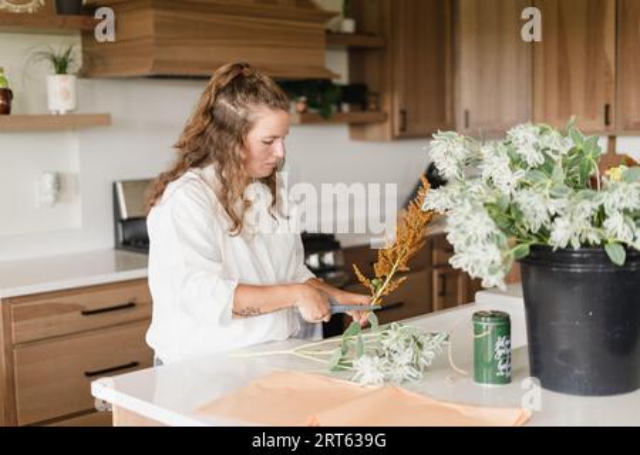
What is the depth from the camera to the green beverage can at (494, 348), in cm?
176.1
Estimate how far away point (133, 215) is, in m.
4.102
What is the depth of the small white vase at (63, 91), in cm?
372.1
